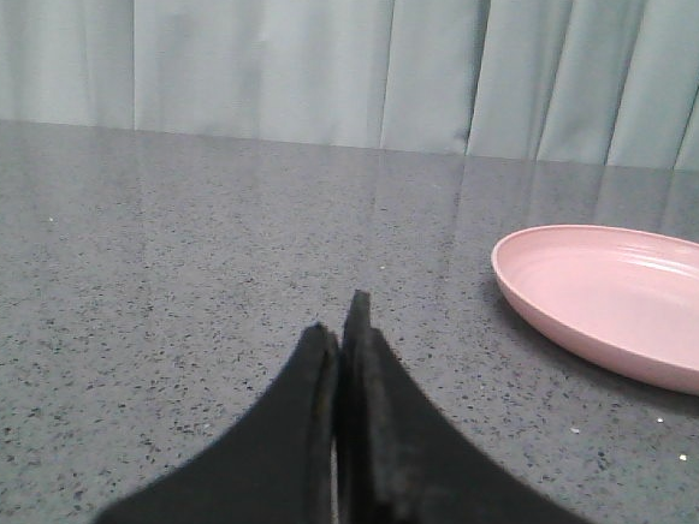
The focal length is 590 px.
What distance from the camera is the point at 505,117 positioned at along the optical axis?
0.759 meters

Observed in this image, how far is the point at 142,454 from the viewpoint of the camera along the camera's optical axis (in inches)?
9.10

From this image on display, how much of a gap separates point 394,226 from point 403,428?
41.7 cm

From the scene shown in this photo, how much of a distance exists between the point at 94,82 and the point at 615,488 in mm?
720

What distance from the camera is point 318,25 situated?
0.708 metres

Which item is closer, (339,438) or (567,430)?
(339,438)

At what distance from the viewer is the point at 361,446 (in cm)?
8.7

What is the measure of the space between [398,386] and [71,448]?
0.186 metres

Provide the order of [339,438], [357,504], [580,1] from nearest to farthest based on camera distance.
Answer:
[357,504] < [339,438] < [580,1]

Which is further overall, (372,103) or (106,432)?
(372,103)

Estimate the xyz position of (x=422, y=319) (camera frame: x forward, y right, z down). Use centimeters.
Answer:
(34.5, 4.3, 3.3)

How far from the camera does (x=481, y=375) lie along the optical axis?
29.6 cm

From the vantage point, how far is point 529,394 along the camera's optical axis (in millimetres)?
285

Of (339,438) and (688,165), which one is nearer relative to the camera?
(339,438)

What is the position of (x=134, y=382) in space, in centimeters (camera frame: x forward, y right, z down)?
(27.2, -9.8, 5.5)

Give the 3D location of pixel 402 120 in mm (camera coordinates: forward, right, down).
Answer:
(758, 69, -184)

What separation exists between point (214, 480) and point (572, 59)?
781 mm

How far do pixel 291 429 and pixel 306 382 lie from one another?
17 millimetres

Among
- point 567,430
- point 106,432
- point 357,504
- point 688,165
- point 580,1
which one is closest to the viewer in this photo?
point 357,504

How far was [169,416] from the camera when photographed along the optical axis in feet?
0.827

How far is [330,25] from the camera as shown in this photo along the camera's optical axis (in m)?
0.708

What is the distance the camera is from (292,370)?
101 millimetres
